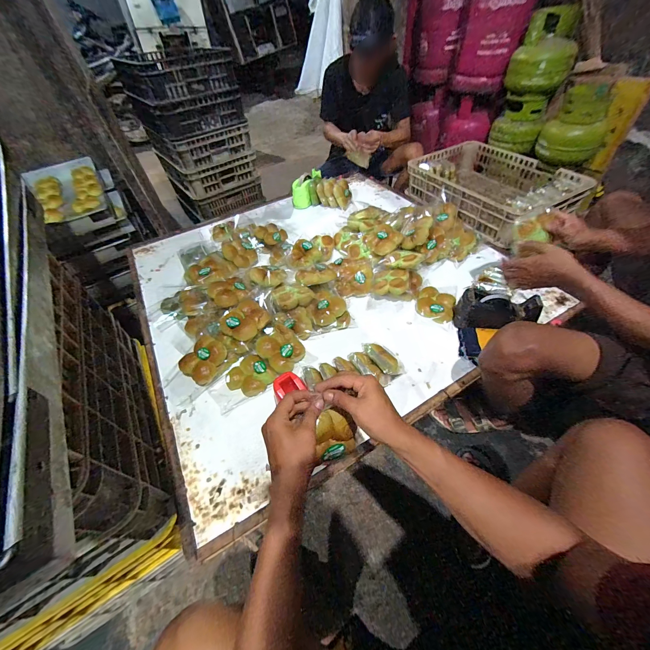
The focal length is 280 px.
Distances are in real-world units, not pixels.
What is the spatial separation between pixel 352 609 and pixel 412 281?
0.859m

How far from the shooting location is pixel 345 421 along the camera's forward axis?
0.438 meters

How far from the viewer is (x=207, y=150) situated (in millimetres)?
1411

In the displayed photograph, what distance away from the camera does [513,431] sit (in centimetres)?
86.1

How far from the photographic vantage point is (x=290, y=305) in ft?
2.608

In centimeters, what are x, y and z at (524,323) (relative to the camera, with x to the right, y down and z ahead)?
(39.2, -0.2, 55.7)

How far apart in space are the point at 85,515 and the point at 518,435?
3.413 ft

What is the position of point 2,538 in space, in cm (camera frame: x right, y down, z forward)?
(-21.0, 13.9, 18.5)

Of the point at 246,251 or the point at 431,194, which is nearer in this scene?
the point at 246,251

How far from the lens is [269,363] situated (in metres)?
0.735

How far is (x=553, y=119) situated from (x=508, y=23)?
1.467ft

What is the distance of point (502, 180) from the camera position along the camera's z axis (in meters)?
1.310

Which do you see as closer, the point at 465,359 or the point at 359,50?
the point at 465,359

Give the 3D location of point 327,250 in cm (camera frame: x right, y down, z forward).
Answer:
(0.7, -26.7, 101.8)

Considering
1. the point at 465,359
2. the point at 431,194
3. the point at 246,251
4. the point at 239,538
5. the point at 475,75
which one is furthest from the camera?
the point at 475,75

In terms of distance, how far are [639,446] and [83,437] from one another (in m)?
0.807

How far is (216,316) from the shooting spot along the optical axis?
0.842m

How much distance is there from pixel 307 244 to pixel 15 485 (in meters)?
0.904

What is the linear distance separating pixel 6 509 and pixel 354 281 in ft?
2.690

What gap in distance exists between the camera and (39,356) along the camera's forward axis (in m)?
0.325

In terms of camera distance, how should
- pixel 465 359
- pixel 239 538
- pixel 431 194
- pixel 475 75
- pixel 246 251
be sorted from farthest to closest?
pixel 475 75 > pixel 431 194 > pixel 246 251 > pixel 465 359 > pixel 239 538

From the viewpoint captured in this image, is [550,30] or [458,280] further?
[550,30]

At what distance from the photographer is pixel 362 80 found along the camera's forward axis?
49.34 inches
